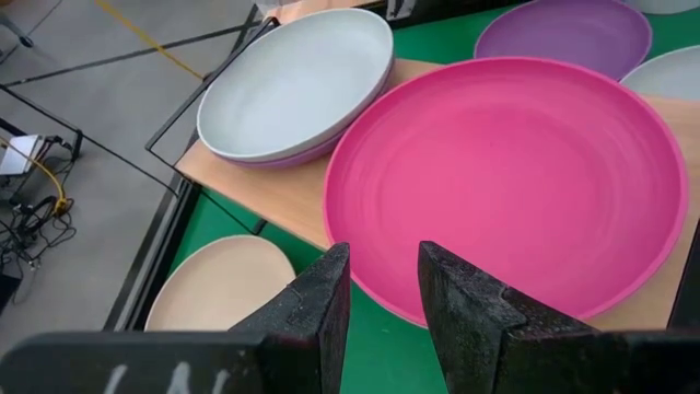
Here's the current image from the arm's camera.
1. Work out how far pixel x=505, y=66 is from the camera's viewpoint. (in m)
Somewhere near 0.250m.
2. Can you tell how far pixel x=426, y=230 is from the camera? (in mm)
That's 235mm.
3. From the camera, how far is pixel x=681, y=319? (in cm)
15.3cm.
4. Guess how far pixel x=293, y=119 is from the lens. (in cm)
It's 33.8cm away.
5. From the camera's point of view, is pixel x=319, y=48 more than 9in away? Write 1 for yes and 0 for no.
1
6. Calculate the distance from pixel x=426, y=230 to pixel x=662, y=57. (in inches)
approx 14.6in
